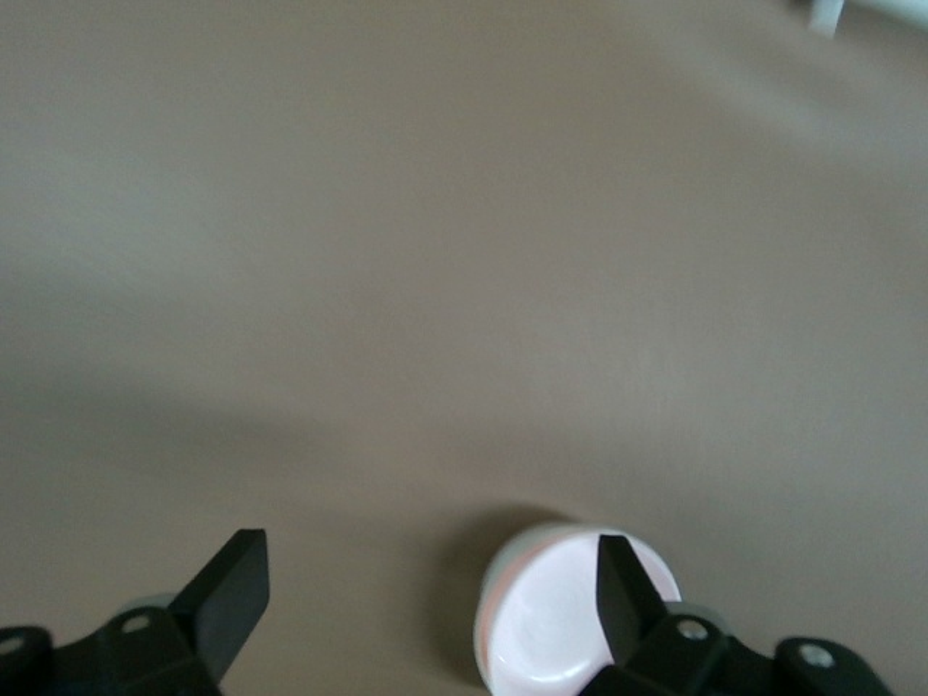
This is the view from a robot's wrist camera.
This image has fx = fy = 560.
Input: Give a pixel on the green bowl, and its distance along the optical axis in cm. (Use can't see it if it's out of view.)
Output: can't see it
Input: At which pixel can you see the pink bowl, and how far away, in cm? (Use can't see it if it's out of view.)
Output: (558, 628), 32.6 cm
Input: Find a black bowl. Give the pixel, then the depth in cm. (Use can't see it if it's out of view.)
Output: can't see it
